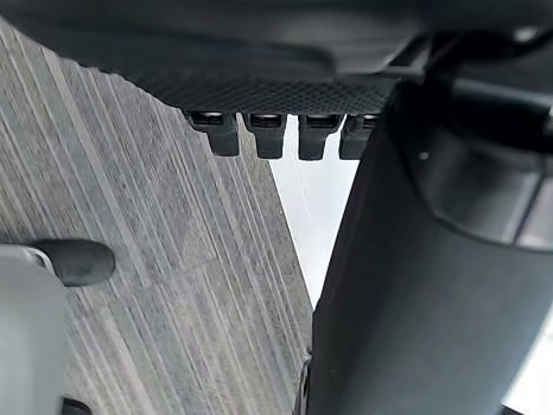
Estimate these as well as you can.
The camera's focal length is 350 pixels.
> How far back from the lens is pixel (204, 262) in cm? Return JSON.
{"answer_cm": 61.4}
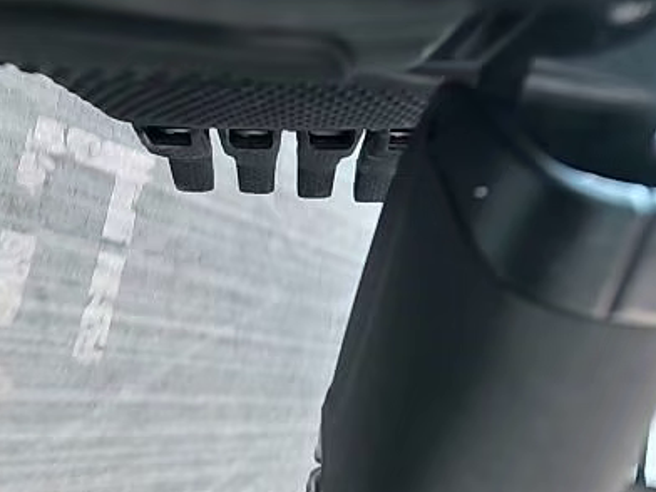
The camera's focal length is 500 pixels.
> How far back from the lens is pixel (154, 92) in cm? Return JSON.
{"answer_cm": 7.6}
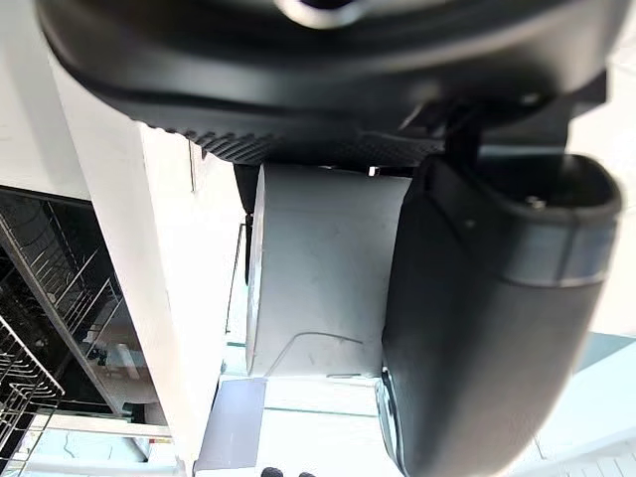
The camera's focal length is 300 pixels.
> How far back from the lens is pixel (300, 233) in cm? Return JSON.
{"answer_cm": 7.9}
